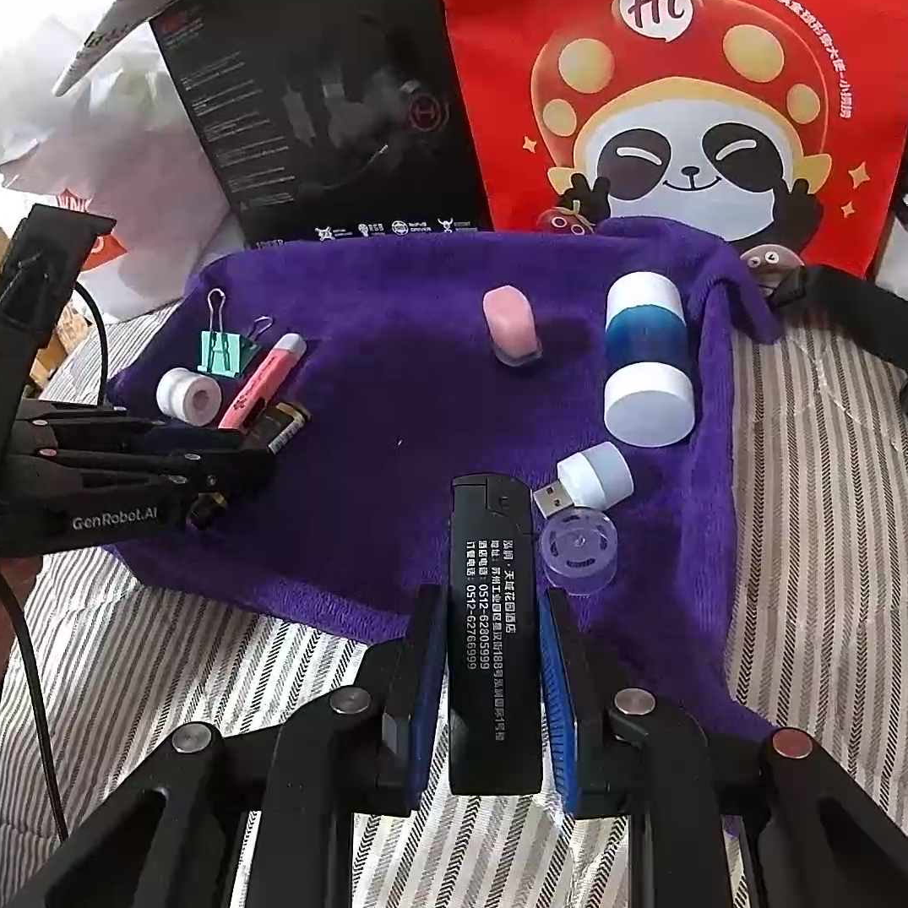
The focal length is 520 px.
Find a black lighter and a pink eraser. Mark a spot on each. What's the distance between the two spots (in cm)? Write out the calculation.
Black lighter: pixel (493, 617), depth: about 11.4 cm
Pink eraser: pixel (508, 312), depth: about 21.7 cm
Offset in the image plane: about 10.1 cm
Depth offset = 21.7 - 11.4 = 10.3 cm
Total distance = sqrt(offset in the image plane^2 + depth offset^2) = sqrt(10.1^2 + 10.3^2) = 14.4 cm
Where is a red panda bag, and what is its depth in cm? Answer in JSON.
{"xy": [704, 61], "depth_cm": 16.4}
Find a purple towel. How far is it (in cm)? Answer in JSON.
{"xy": [409, 396], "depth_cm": 24.6}
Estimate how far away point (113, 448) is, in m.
0.191
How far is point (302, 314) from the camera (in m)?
0.303
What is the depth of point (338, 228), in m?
0.330
